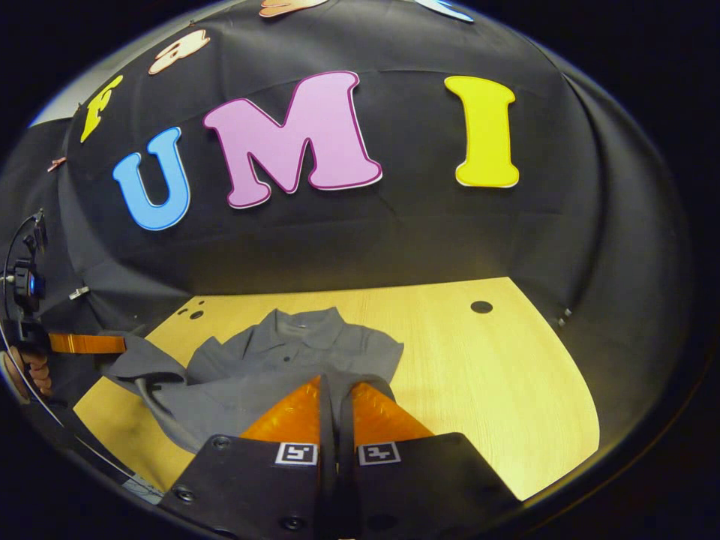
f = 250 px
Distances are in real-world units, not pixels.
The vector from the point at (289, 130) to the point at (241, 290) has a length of 53.9cm.
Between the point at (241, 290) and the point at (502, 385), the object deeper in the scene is the point at (241, 290).
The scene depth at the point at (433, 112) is 31.7cm.
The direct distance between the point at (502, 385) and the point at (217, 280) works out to 77.0cm.
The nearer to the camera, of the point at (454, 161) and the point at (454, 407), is the point at (454, 407).
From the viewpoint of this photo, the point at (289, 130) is 34.0cm away.
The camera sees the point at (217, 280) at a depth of 63.8cm.
